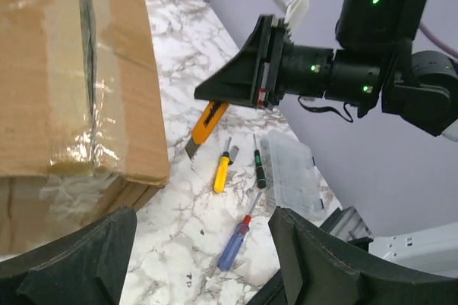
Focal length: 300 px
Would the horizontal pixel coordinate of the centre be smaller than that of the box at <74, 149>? no
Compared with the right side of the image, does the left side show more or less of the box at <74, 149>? more
